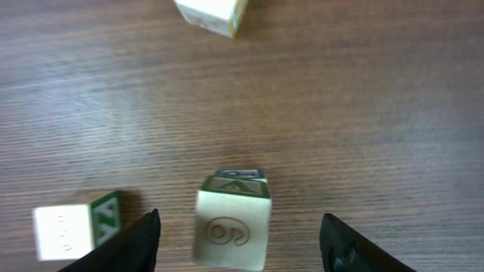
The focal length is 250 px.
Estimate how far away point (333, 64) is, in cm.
15.2
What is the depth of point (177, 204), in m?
0.158
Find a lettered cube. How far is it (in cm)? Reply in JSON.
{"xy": [76, 223], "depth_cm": 13.0}
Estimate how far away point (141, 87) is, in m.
0.156
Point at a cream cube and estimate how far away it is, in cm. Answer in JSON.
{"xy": [234, 202], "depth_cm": 9.4}
